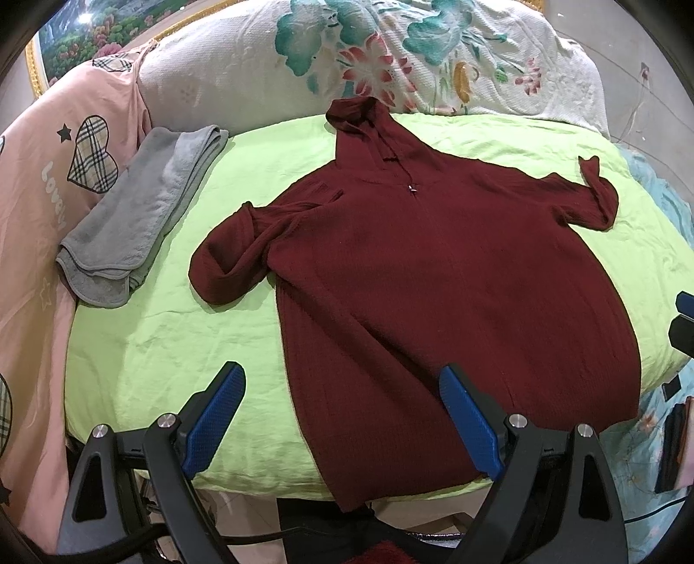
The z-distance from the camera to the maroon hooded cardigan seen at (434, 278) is 30.0 cm.
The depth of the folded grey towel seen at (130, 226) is 39.2 cm.
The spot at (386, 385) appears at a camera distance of 23.7 cm.
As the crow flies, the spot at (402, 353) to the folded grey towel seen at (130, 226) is 52.7 cm.
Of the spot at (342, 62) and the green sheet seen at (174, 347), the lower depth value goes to the green sheet seen at (174, 347).
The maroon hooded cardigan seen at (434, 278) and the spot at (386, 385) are 13.8 cm apart.
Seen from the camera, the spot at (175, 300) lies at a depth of 33.6 cm.
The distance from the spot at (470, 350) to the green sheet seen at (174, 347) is 34.7 cm.
